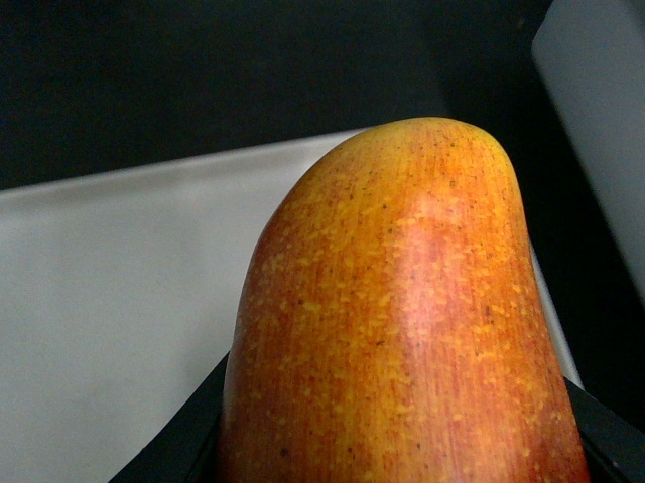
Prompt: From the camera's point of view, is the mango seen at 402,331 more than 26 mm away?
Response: yes

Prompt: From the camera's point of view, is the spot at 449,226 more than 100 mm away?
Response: no

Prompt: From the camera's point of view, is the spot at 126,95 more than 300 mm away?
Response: no

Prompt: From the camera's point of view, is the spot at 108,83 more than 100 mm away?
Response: yes

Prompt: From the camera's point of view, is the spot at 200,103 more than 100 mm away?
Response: yes

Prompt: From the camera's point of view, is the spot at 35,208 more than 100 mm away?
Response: yes

